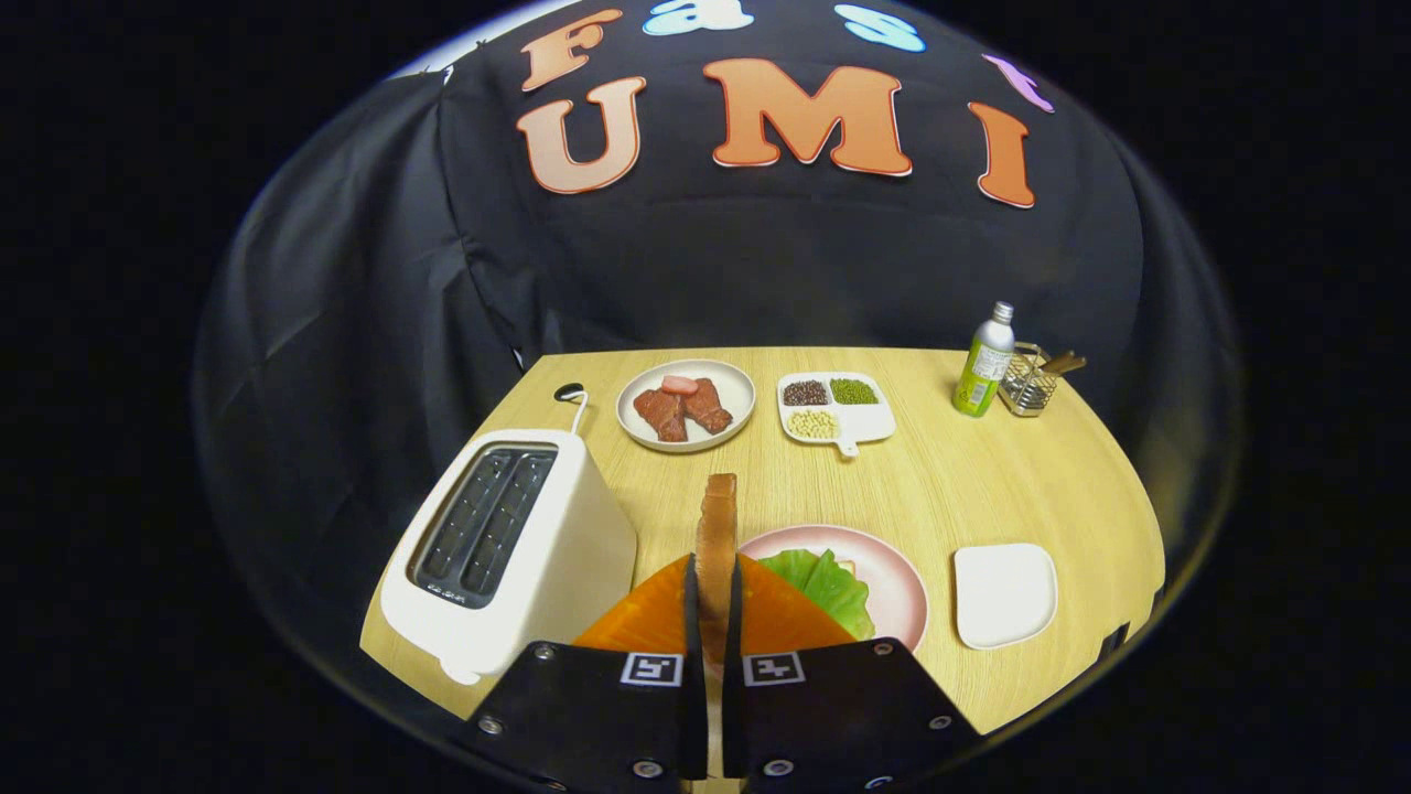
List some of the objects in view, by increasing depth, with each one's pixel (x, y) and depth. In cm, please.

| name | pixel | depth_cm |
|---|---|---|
| white toaster | [523, 539] | 17.0 |
| pink plate | [897, 602] | 25.1 |
| green lettuce leaf | [829, 586] | 26.4 |
| green bottle | [992, 345] | 37.5 |
| white divided plate | [869, 422] | 45.7 |
| brown meat piece | [664, 411] | 48.4 |
| brown meat piece | [703, 407] | 50.0 |
| white divided plate | [736, 390] | 54.1 |

